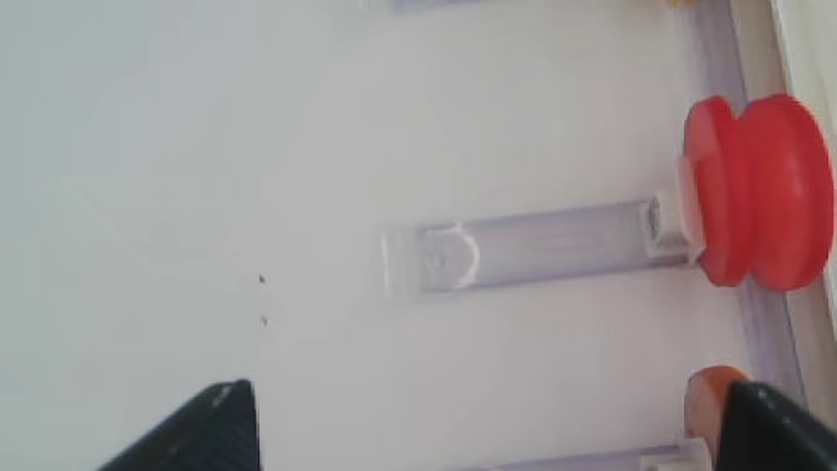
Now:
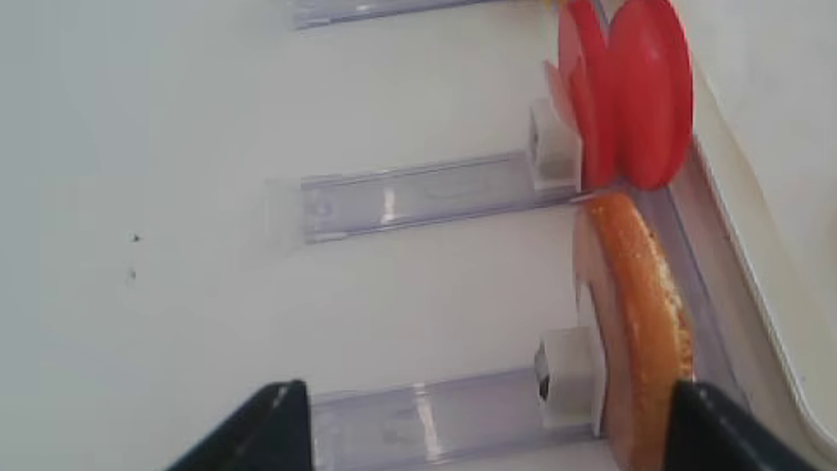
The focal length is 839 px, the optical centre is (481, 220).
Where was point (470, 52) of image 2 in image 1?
[583, 61]
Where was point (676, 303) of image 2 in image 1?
out of view
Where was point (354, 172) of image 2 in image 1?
[466, 214]
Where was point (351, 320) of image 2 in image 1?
[469, 386]
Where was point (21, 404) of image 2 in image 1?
hidden
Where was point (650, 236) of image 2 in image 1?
hidden
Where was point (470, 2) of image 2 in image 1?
out of view
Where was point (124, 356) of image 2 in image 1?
[263, 409]
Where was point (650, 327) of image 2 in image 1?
out of view
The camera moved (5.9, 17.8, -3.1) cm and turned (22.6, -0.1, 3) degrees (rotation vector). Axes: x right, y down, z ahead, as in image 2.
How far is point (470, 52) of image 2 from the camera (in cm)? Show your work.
Same point in image 1: (583, 61)
Lens distortion: small
Without the rotation = (583, 61) rotated by (-22.6, 0.1, -3) degrees = (585, 391)
Disparity in y = 391 − 52 = 339 px
Pixels from centre = 391 − 220 = 171 px
Depth = (focal length × move down − pixels from centre × move ahead) / disparity = (839 × 17.8 − 171 × (-3.1)) / 339 = (14934.2 − (-530.1)) / 339 = 15464.3 / 339 = 45.6 cm
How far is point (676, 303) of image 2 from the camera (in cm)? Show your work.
Same point in image 1: out of view, so can't triangulate
Depth by eye ≈ 25.1 cm
